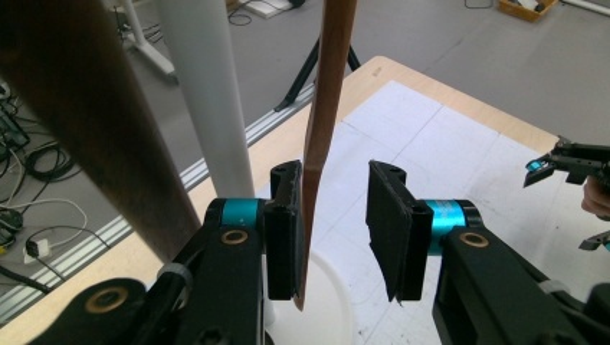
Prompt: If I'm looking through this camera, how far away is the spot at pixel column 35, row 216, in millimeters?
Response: The spot at pixel column 35, row 216 sits about 1133 millimeters away.

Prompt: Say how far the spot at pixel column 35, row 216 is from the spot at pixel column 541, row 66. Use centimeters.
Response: My estimate is 276 centimeters.

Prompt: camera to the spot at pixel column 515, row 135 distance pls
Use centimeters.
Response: It's roughly 63 centimeters from the lens.

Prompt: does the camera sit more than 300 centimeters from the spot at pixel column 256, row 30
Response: no

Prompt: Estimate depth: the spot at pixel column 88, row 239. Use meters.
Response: I'd say 1.09 meters.

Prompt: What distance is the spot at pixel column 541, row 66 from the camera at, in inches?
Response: Depth: 77 inches.

